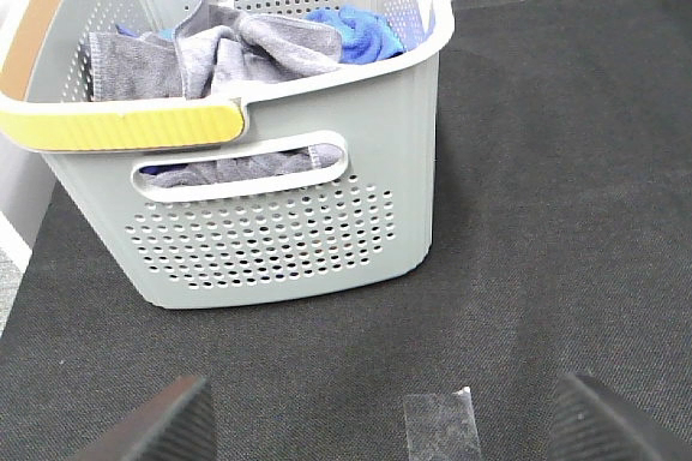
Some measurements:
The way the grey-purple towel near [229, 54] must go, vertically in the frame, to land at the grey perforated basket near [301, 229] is down.
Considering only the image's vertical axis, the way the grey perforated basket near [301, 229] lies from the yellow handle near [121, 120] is down.
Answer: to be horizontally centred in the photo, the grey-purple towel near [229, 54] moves right.
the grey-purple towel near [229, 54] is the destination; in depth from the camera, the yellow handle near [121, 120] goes farther
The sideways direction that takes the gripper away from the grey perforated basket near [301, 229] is right.
